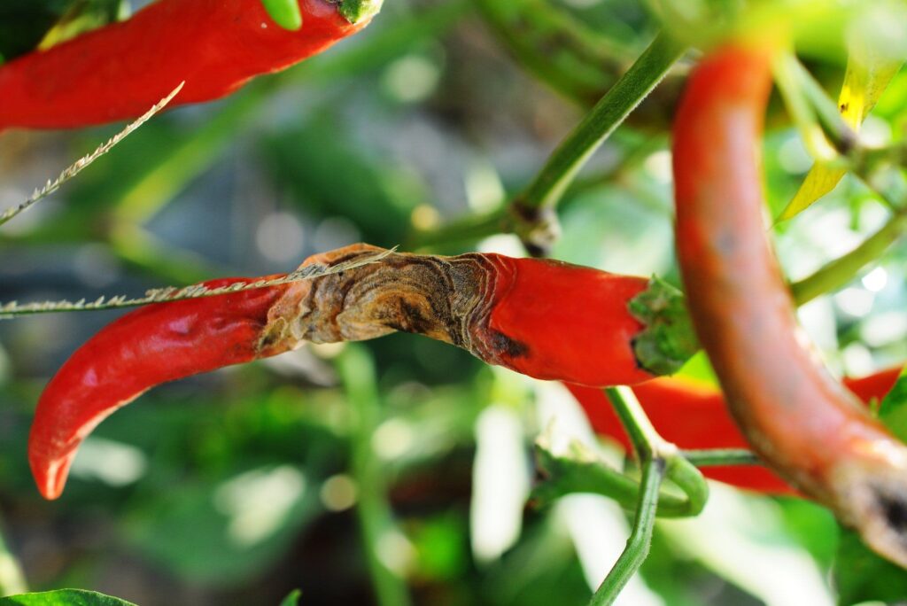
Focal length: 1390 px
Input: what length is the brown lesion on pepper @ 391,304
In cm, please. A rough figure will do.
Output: 3cm
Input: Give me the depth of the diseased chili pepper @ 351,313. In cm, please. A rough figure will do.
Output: 21cm
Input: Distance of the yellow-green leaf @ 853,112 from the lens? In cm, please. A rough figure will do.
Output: 20cm
